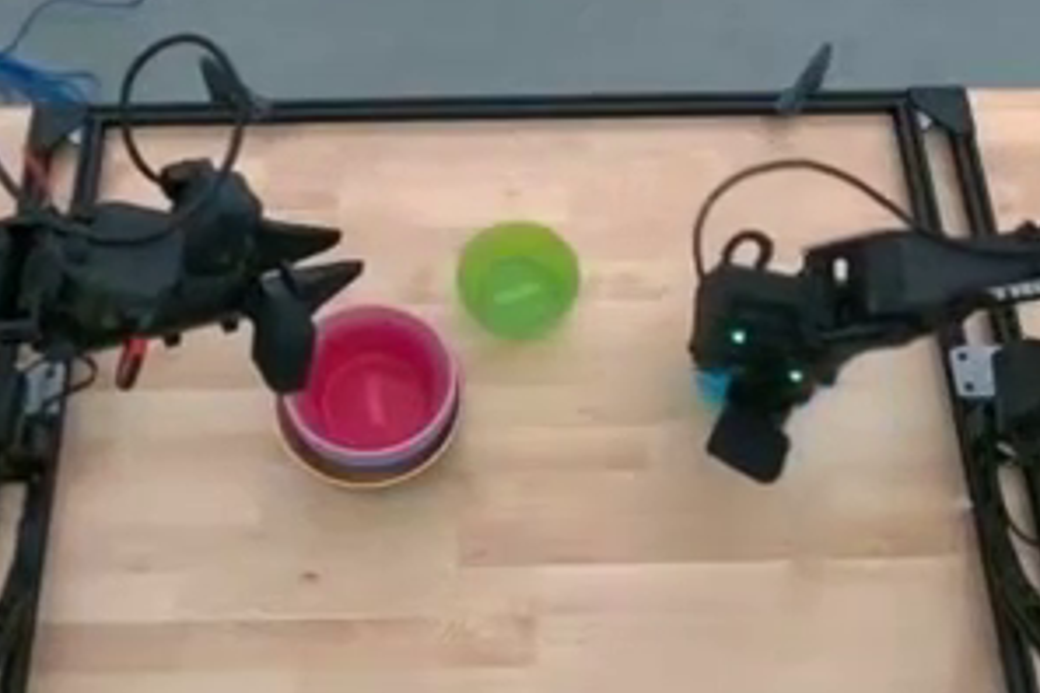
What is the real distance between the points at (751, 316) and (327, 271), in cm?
30.4
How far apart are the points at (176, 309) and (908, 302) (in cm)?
48.4
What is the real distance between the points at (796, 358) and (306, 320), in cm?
38.4
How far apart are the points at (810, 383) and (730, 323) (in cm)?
11.9
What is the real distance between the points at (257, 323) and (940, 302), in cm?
45.0
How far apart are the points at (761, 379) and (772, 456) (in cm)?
6.4
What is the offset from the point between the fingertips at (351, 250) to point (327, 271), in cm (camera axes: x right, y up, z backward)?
-1.2, -1.5, 3.8
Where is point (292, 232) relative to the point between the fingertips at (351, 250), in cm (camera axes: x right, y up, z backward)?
-4.1, 1.2, 1.4
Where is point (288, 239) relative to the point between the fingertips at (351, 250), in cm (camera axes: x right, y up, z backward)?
-4.4, 0.7, 1.1
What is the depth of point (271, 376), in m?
0.718
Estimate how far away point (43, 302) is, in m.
0.660
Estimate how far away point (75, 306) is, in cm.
65.7
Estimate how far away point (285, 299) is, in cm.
71.7
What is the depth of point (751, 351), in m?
0.885
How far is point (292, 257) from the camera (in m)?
0.816
